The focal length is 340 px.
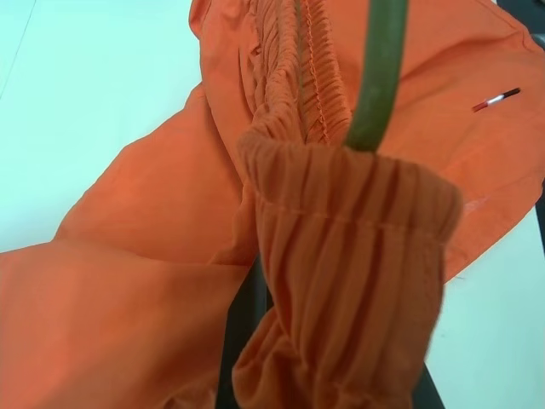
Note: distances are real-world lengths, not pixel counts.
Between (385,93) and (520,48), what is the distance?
15.4 centimetres

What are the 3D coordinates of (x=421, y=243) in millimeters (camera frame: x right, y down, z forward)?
(27, 7, 60)

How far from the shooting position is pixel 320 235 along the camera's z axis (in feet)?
0.206

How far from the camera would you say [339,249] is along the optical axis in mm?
61

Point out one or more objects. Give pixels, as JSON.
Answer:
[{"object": "gathered band", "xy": [349, 256]}]

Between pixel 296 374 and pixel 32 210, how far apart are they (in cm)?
22.9

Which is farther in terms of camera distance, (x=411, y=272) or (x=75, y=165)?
(x=75, y=165)

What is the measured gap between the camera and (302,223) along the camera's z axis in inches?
2.53

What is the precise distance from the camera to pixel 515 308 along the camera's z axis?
172mm

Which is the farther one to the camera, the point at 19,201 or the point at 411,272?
the point at 19,201

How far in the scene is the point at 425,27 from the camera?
0.176 metres

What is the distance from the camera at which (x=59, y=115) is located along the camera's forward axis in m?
0.244

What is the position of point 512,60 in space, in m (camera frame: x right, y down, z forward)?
(0.124, -0.076, 0.173)

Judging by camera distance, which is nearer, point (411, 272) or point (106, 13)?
point (411, 272)

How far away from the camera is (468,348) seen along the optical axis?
168mm

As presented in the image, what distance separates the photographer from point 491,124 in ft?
0.530

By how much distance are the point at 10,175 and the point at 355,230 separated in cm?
26.1
